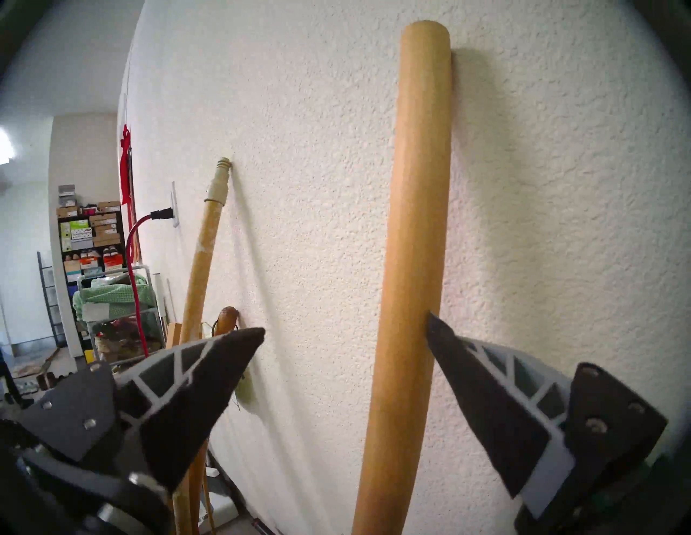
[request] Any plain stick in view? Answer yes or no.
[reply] yes
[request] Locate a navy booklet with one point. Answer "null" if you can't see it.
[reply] null
